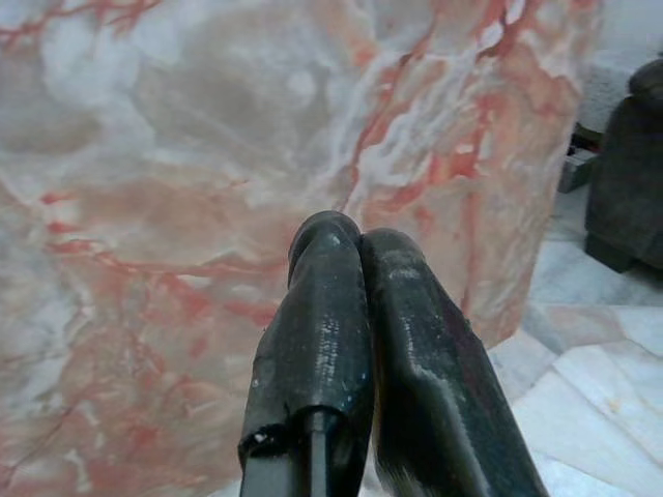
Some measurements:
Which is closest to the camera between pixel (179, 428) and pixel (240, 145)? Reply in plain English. Pixel (179, 428) and pixel (240, 145) differ in depth, and the closer of them is pixel (240, 145).
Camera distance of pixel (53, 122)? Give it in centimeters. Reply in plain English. Measured from the camera, pixel (53, 122) is 27.3 cm away.
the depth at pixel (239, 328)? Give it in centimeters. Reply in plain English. The depth of pixel (239, 328) is 42.8 cm.
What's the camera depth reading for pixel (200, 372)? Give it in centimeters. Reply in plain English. The camera's distance to pixel (200, 372) comes out to 43.3 cm.
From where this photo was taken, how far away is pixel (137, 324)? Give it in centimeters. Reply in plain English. The estimated depth of pixel (137, 324) from the camera is 37.3 cm.
